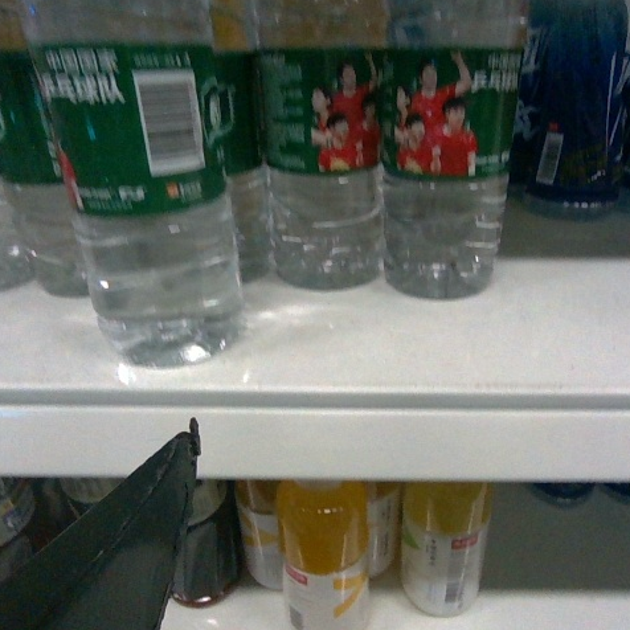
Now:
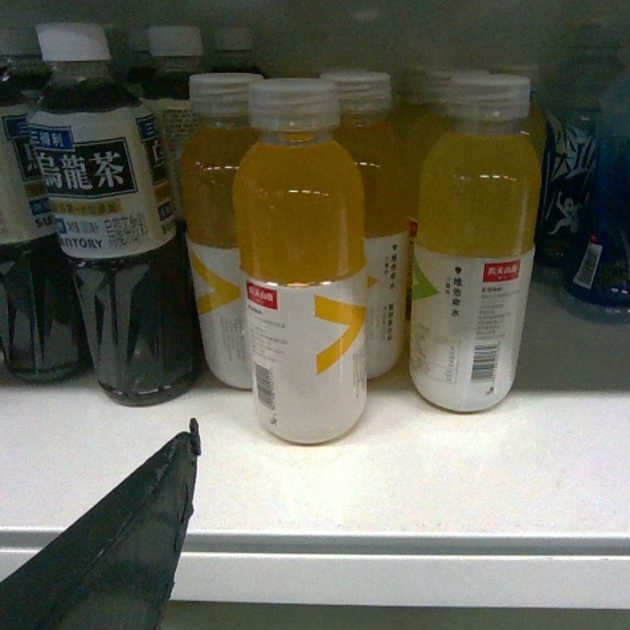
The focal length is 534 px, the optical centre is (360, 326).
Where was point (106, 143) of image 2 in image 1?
hidden
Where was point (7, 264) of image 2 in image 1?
hidden
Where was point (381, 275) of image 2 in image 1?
[380, 524]
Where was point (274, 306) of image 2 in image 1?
[304, 583]
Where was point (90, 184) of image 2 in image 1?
hidden
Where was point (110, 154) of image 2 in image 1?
hidden
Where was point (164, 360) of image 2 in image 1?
[218, 579]
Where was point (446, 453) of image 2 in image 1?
out of view
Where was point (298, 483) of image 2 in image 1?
out of view
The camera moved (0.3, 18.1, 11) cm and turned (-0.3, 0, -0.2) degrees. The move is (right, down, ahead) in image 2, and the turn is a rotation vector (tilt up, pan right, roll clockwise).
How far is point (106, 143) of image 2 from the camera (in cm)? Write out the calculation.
Same point in image 1: hidden, so can't triangulate
Estimated depth ≈ 25.5 cm
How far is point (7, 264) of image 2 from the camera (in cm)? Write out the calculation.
Same point in image 1: hidden, so can't triangulate
Estimated depth ≈ 30.7 cm
